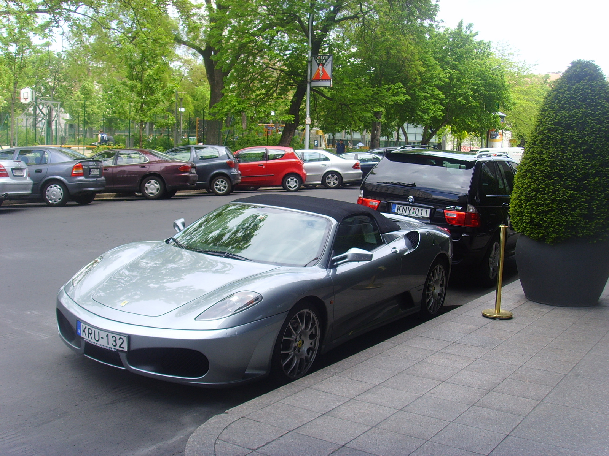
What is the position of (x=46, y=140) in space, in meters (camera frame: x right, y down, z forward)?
(-14.71, -5.02, 33.91)

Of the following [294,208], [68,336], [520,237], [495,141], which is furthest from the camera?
[495,141]

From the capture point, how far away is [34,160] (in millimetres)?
15117

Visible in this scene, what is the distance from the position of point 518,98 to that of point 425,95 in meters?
25.6

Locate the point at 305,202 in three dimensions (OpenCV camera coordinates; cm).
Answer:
(1, -24, 555)

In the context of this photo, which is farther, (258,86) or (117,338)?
(258,86)

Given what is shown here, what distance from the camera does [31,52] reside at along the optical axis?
23531 millimetres

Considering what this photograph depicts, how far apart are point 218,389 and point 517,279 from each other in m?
5.61

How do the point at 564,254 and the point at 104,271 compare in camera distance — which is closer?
the point at 104,271

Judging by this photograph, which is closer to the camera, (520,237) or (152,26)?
(520,237)

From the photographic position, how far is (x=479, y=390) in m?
3.92

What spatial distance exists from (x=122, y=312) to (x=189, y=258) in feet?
2.91

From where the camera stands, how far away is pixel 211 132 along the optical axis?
29484 millimetres

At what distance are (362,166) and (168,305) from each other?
23.8 metres

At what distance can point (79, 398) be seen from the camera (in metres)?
3.91

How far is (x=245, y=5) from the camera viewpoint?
2536 centimetres

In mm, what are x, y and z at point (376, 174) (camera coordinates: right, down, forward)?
(1003, -747, 8320)

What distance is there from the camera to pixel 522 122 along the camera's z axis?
59.4m

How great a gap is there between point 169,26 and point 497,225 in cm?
2385

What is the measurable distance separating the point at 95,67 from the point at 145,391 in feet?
106

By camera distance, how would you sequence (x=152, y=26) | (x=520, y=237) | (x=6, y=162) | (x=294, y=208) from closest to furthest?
(x=294, y=208), (x=520, y=237), (x=6, y=162), (x=152, y=26)

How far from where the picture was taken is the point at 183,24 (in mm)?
28328

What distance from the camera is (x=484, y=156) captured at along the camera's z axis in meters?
8.27
